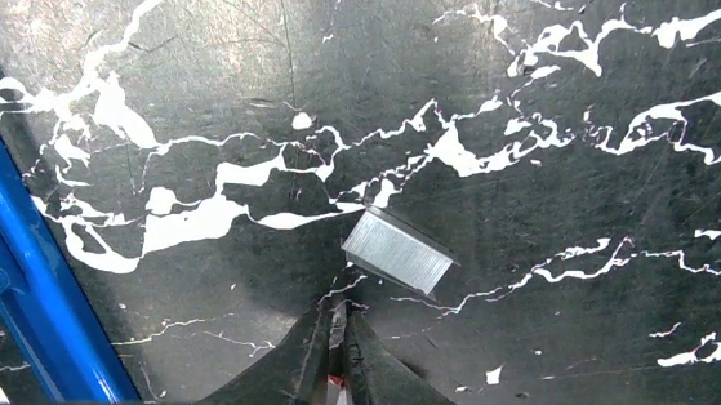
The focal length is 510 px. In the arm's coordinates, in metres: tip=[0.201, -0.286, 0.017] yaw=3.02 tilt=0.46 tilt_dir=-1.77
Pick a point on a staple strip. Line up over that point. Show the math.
Staple strip: at (397, 253)
Going straight down, the gripper lands at: (335, 319)
Error right in the picture ≈ 0.017 m
Error up in the picture ≈ 0.022 m
Picture right, in the arm's axes = (cos(yaw), sin(yaw)) = (cos(3.02), sin(3.02)) = (-0.993, 0.121)
Picture up, in the arm's axes = (-sin(yaw), cos(yaw)) = (-0.121, -0.993)
Move = error right × picture right + error up × picture up = 0.017 × (-0.993, 0.121) + 0.022 × (-0.121, -0.993) = (-0.020, -0.020) m
Goal = tip + move = (0.201, -0.286) + (-0.020, -0.020) = (0.181, -0.306) m
Length of the move = √((-0.020)² + (-0.020)²) = 0.028 m
Lined up already (within 0.02 m)? 0.028 ≥ 0.02, so no
